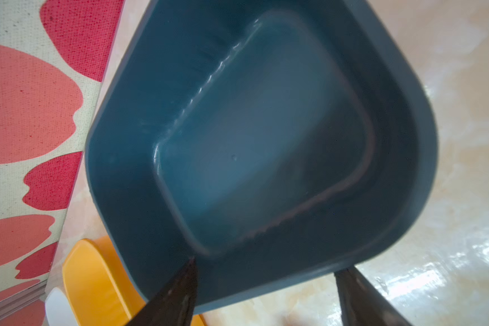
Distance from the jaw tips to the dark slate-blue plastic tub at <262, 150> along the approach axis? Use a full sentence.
The dark slate-blue plastic tub at <262, 150> lies ahead of the gripper tips, along the gripper axis, by 8.6 cm.

